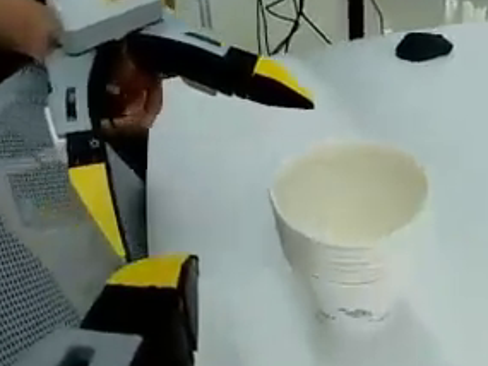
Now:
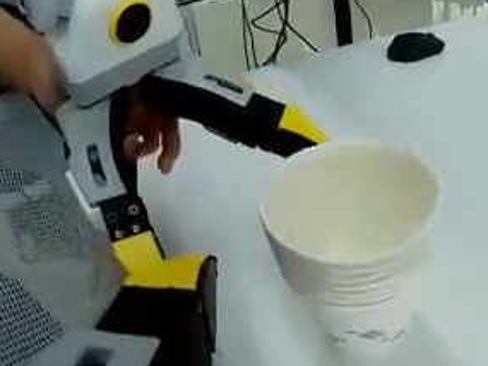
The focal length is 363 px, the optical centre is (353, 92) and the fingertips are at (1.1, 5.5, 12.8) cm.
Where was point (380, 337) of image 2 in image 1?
[366, 317]
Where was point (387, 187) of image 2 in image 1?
[384, 182]
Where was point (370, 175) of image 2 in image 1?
[370, 170]
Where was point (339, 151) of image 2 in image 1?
[344, 145]
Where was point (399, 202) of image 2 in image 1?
[393, 197]
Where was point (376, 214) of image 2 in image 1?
[372, 204]
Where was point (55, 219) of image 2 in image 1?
[57, 186]
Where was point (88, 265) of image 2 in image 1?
[84, 230]
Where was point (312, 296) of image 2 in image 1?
[306, 271]
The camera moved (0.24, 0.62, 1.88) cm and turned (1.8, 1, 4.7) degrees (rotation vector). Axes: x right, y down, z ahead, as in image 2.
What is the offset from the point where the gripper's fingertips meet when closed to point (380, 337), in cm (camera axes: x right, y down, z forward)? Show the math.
In image 1: (366, 317)
Lens distortion: too large to triangulate
Depth: about 16.1 cm
Right of the camera: about 1.4 cm
Down from the camera: about 13.1 cm
From the fingertips = (right, down, depth) - fingertips = (1.4, 13.1, 16.1) - (1.1, 5.5, 12.8) = (0.3, 7.6, 3.3) cm
Would closing now pinch that exact spot? no
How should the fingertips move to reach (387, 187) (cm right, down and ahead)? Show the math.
In image 1: (384, 182)
Lens distortion: small
Without the rotation = (384, 182) rotated by (-1.8, -1, -4.7) degrees = (386, 191)
Shift in y = 191 - 187 = 4 px, too small to triangulate
Depth: about 16.7 cm
Right of the camera = (x - centre x) * depth / focal length = (387 - 353) * 16.7 / 363 = 1.6 cm
Down from the camera = (y - centre y) * depth / focal length = (187 - 92) * 16.7 / 363 = 4.4 cm
From the fingertips = (right, down, depth) - fingertips = (1.6, 4.4, 16.7) - (1.1, 5.5, 12.8) = (0.5, -1.1, 3.9) cm
Would closing now pinch that exact spot? no
